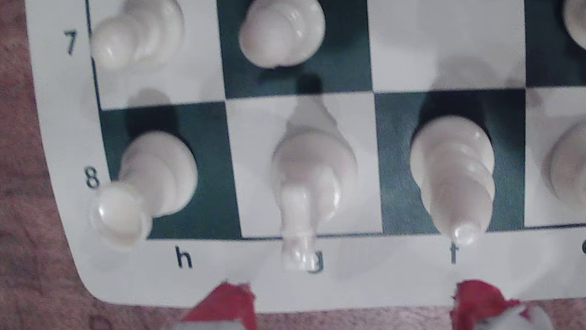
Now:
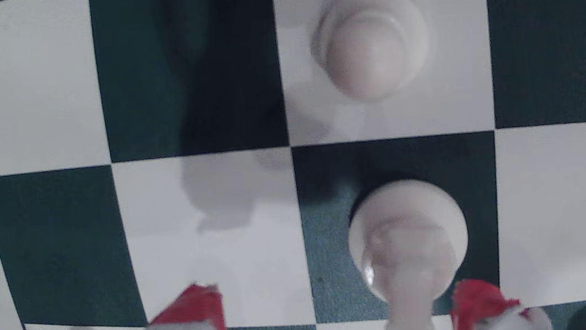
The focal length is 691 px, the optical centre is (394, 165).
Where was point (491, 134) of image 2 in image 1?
out of view
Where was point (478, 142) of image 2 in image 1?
out of view
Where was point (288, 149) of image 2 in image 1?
out of view
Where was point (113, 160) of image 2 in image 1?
out of view
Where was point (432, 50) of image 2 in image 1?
out of view
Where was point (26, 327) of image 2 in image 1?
out of view
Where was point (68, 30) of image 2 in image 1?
out of view
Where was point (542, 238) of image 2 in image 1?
out of view
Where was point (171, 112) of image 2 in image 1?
out of view
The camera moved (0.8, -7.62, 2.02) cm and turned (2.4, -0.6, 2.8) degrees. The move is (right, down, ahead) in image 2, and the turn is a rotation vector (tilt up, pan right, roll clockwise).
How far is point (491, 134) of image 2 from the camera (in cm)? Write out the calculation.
Match in image 1: out of view, so can't triangulate
Depth by eye ~ 12.0 cm
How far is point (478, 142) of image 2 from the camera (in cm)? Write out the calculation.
Match in image 1: out of view, so can't triangulate
Depth by eye ~ 12.0 cm
